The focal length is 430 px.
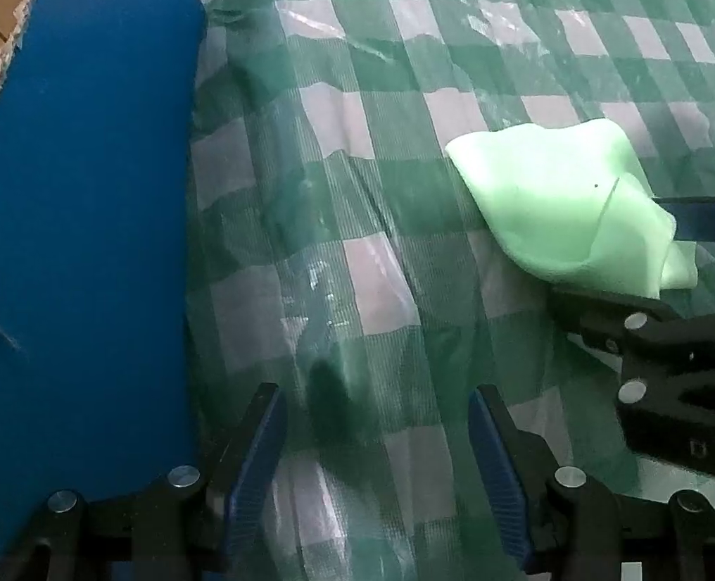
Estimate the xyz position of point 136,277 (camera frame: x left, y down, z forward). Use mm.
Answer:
(70, -4, 124)

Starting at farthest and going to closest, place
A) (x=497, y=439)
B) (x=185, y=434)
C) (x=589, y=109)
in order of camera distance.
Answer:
(x=589, y=109)
(x=185, y=434)
(x=497, y=439)

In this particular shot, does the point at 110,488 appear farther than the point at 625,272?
No

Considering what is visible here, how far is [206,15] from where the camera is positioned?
0.19 meters

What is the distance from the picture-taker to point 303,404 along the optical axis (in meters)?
0.15

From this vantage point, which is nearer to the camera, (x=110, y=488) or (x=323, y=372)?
(x=110, y=488)

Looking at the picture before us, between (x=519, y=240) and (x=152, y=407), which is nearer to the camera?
(x=152, y=407)

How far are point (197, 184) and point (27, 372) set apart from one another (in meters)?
0.12

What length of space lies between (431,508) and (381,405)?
0.135 ft

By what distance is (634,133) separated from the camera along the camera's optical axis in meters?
0.19

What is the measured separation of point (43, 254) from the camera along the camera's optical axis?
3.07 inches

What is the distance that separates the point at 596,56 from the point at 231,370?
0.25 m

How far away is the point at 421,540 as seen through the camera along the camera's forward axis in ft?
0.43

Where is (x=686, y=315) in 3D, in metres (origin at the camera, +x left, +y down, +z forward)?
(-0.157, 0.013, 0.163)

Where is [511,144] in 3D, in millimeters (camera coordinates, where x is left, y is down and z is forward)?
(-67, -64, 172)

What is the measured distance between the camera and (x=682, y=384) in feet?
0.25

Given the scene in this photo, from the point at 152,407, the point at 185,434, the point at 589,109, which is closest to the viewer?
the point at 152,407

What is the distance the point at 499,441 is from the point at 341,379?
0.216 ft

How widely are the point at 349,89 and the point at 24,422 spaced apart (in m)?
0.17

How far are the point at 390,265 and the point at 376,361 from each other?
3.5 centimetres

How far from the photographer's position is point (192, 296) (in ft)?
0.53

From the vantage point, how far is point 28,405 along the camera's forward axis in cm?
6.6

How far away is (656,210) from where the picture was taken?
135 millimetres
